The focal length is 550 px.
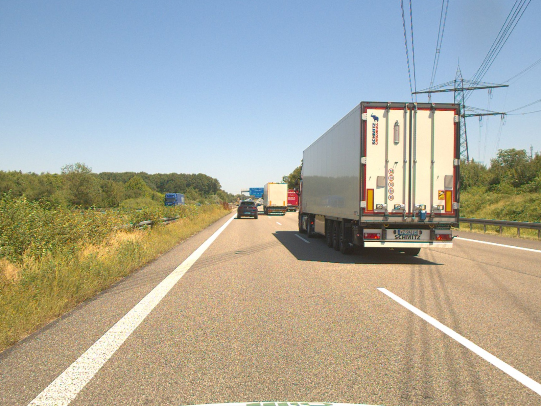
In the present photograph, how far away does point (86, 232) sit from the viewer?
1298cm

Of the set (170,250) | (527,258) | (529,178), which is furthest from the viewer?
(529,178)

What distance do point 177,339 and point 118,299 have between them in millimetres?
2964

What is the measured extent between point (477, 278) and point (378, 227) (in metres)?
3.61

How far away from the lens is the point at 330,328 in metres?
6.87

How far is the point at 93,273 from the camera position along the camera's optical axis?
969 cm

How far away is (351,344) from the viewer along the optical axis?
6.12 m

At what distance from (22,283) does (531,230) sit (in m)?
29.4

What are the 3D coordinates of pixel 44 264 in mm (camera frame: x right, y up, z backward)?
(-3710, -954, -8911)

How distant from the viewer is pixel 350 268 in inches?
519

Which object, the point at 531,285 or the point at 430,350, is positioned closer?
the point at 430,350

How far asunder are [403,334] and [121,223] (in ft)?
40.8

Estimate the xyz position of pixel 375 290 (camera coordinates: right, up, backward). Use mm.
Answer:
(1901, -1515, -9982)

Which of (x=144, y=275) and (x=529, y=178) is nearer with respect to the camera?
(x=144, y=275)

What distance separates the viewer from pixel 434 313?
7.94m

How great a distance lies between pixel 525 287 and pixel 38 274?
343 inches

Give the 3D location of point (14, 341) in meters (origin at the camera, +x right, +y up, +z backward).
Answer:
(-2.78, -1.44, -5.88)

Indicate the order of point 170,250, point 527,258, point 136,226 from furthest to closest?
1. point 136,226
2. point 170,250
3. point 527,258

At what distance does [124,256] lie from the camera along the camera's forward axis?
11856 mm

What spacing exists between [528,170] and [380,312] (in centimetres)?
4541

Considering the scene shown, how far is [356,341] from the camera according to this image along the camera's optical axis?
6234mm

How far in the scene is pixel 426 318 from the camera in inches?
296

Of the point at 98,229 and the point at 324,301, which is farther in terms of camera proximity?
the point at 98,229
